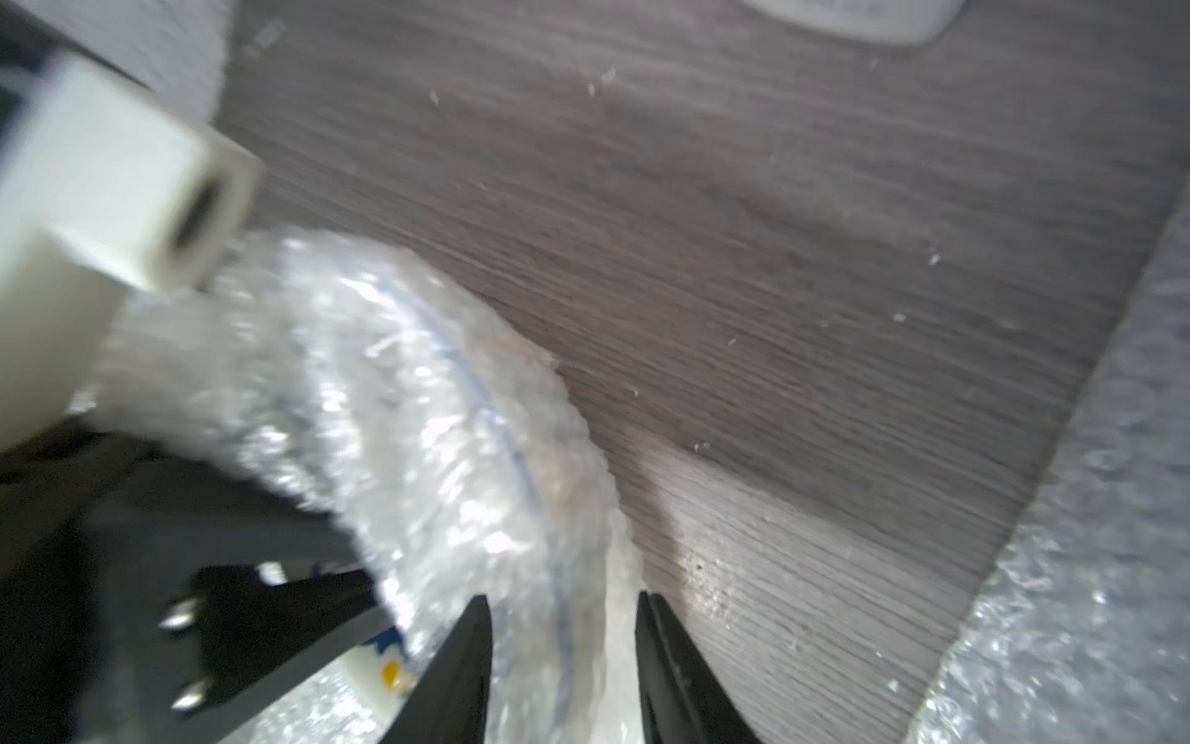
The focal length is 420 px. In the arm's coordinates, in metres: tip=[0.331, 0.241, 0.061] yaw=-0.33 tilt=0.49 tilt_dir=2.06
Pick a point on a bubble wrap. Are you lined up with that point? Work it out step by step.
Bubble wrap: at (332, 376)
Where the gripper would land: (631, 520)
Error right in the image ~ -0.051 m
Error up in the image ~ 0.050 m
Image right, in the arm's axes = (cos(yaw), sin(yaw)) = (cos(-0.33), sin(-0.33)) = (0.946, -0.324)
Image up, in the arm's axes = (-sin(yaw), cos(yaw)) = (0.324, 0.946)
Move = error right * image right + error up * image up = -0.051 * (0.946, -0.324) + 0.050 * (0.324, 0.946) = (-0.032, 0.064) m
Target = tip + move = (0.331, 0.241) + (-0.032, 0.064) = (0.299, 0.305) m
Length of the move = sqrt((-0.032)**2 + 0.064**2) = 0.072 m
Lined up (within 0.02 m)? 0.072 >= 0.02, so no
